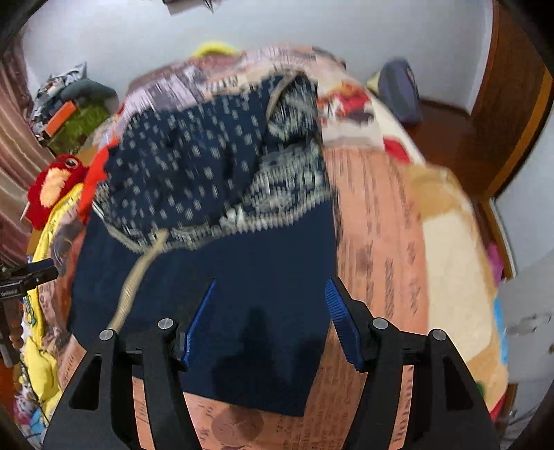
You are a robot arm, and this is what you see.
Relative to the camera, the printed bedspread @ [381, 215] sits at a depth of 24.2 centimetres.
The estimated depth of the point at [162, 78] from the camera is 48.6 centimetres.
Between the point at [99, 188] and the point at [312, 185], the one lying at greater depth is the point at [99, 188].
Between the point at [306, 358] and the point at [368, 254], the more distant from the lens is the point at [368, 254].
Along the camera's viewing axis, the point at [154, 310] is 16.8 centimetres out.
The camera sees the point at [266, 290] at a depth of 18.6 centimetres.
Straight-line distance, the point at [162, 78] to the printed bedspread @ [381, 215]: 70.7 centimetres.
